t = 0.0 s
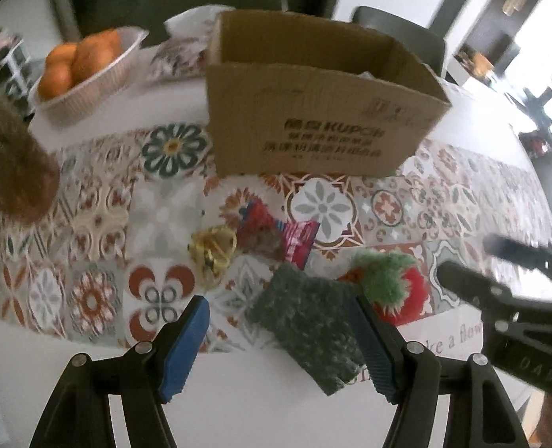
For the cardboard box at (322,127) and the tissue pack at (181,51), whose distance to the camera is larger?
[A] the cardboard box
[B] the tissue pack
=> B
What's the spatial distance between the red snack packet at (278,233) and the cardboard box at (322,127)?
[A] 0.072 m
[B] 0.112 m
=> B
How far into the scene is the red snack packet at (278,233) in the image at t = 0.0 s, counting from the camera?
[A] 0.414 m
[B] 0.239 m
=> B
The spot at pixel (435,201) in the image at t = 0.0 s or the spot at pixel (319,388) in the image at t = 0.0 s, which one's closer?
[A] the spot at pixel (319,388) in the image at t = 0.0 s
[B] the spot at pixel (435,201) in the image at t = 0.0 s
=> A
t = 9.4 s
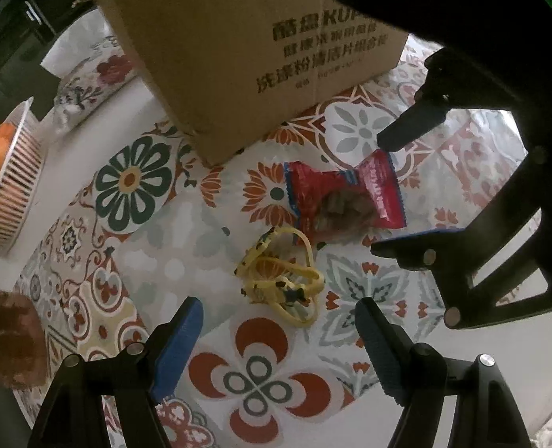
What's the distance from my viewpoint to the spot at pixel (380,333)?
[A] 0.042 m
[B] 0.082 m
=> B
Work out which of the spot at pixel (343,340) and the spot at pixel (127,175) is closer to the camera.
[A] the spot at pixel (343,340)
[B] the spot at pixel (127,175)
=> A
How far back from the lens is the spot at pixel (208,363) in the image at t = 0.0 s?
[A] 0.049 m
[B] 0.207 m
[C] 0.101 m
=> B
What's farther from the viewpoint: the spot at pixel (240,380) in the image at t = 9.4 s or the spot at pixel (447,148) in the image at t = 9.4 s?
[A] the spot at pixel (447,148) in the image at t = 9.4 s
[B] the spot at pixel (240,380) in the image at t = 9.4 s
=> A
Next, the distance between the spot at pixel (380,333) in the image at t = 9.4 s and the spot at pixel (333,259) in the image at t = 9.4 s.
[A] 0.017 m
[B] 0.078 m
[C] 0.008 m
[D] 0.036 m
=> B
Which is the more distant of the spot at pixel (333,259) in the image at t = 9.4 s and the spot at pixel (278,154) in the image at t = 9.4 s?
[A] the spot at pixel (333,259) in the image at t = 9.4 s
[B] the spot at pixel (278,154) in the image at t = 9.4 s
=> B
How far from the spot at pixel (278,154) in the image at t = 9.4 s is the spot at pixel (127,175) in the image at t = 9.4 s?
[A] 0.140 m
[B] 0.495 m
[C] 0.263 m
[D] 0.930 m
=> A
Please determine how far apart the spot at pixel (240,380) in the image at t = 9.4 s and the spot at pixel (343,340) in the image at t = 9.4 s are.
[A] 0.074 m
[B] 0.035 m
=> A
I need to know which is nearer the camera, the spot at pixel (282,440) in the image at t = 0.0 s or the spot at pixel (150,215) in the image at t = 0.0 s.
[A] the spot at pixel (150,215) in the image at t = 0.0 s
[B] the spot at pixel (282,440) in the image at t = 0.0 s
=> B
